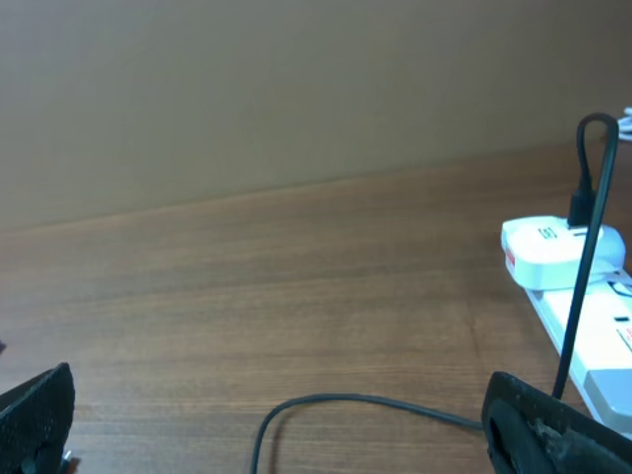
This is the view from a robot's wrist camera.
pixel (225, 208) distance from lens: 598 millimeters
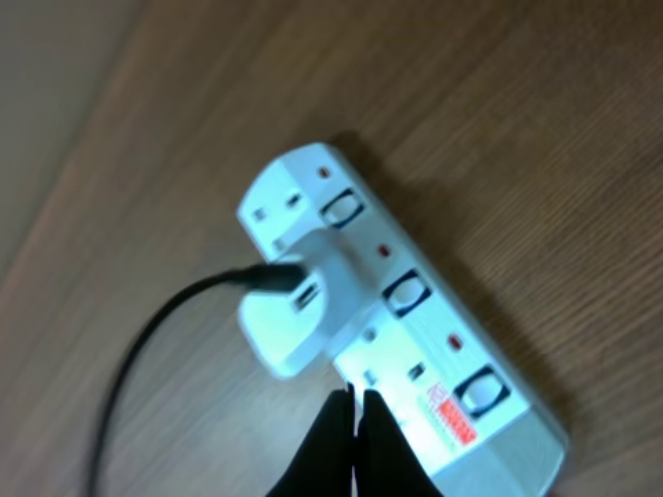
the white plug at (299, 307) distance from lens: 195 millimeters
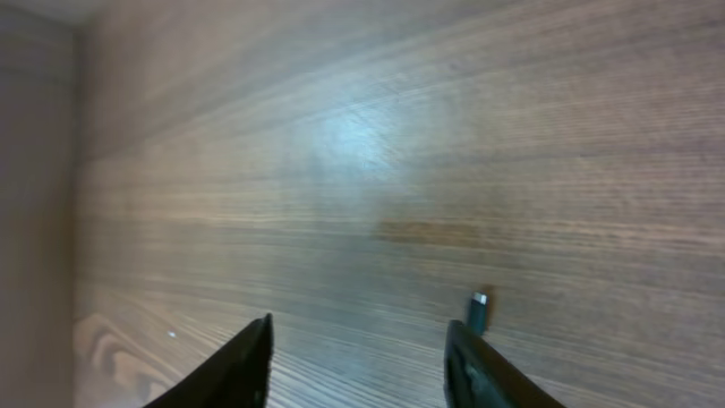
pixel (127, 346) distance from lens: 559 millimeters
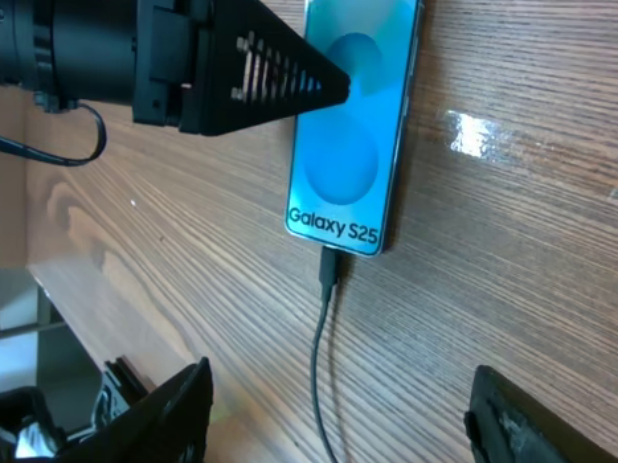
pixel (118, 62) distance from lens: 185 millimeters
